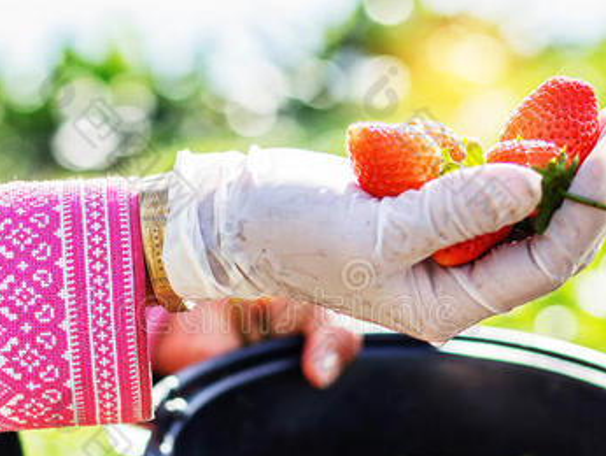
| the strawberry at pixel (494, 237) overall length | 5.9 centimetres |
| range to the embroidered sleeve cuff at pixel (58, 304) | 52.7 centimetres |
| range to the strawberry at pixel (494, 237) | 57.4 centimetres |
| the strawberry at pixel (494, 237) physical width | 2.9 centimetres |
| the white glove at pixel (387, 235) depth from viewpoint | 54.5 centimetres |
